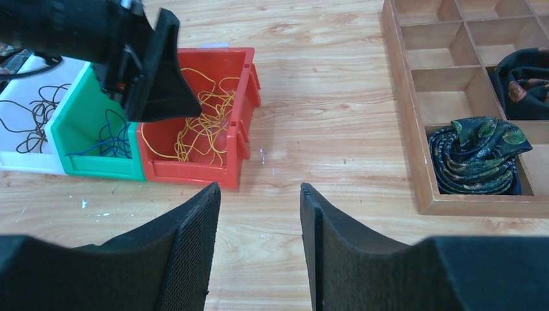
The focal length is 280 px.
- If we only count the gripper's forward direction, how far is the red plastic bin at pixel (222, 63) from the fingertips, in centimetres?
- about 26.3 centimetres
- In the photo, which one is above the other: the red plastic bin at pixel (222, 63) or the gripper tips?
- the red plastic bin at pixel (222, 63)
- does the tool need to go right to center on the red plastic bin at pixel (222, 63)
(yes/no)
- no
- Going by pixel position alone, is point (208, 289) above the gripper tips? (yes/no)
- no
